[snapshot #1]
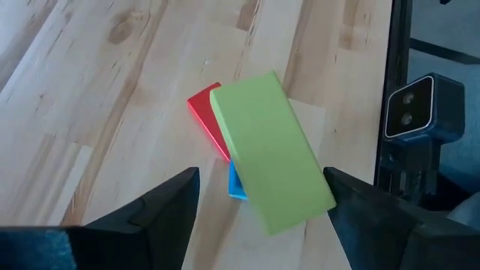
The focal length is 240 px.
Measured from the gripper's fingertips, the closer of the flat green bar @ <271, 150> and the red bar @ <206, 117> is the flat green bar.
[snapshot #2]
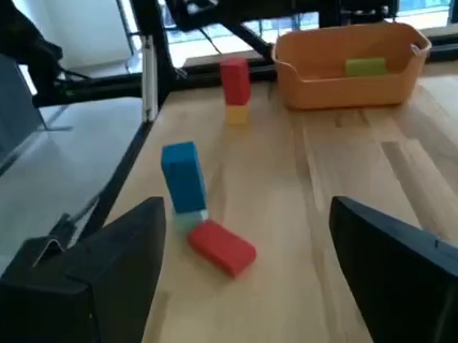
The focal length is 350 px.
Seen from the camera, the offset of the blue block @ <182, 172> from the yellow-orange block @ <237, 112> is 2 inches to the left, 3 inches down and 8 inches back.
